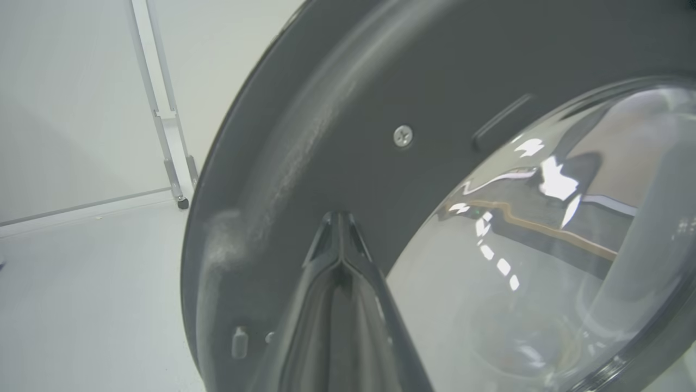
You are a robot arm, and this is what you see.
Query: From where this photo was taken, how far away is the spot at pixel (102,51) (m)?
Result: 0.597 meters
